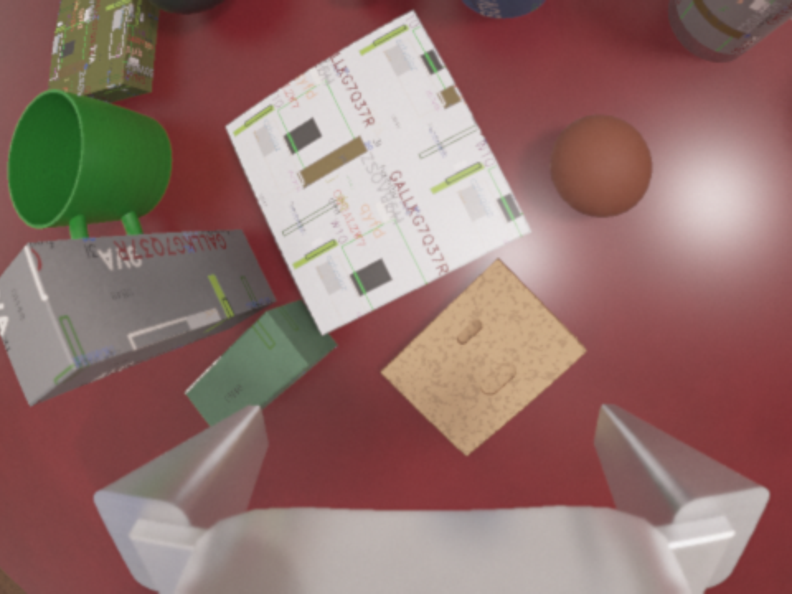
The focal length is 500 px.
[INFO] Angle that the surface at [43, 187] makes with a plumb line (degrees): 2
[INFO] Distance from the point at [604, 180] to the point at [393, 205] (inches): 3.5
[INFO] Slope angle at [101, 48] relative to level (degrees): 0
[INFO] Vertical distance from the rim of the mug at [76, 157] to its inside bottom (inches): 2.8
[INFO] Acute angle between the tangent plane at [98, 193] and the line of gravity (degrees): 2
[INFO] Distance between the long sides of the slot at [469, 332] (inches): 0.2
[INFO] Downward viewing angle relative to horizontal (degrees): 74
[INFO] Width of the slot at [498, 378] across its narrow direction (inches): 0.4
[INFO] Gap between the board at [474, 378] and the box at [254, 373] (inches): 1.1
